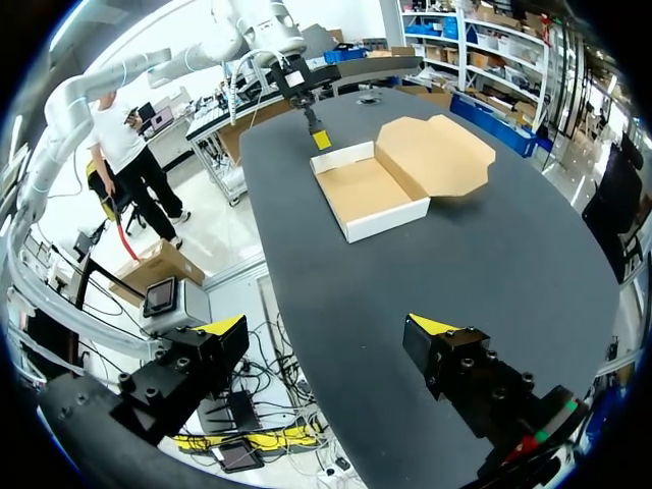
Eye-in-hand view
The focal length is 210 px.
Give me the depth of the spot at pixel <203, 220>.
1.666 meters
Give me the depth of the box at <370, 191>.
0.382 meters
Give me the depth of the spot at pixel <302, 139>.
0.555 meters
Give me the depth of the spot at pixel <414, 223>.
0.324 meters
